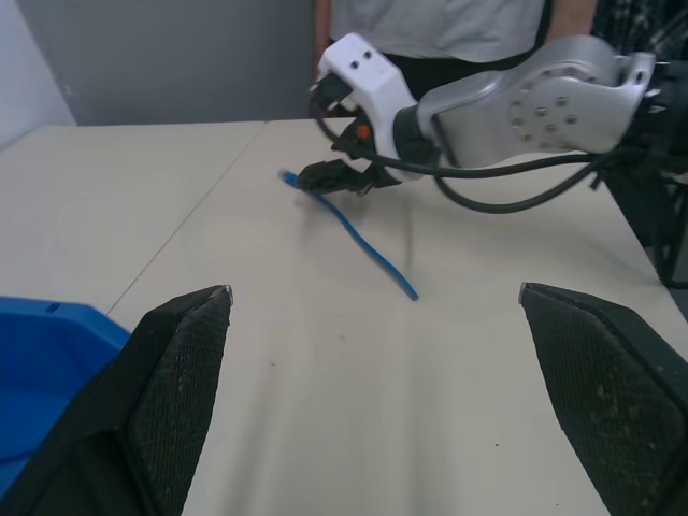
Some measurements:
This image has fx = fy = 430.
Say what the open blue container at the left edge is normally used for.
It is normally used for holding or storing things.
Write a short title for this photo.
Robot arm at a pale tabletop
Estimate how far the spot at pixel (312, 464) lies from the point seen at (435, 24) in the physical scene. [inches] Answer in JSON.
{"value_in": 31.8}
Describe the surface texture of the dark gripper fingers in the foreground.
Their inner faces have a fine, mesh-like texture.
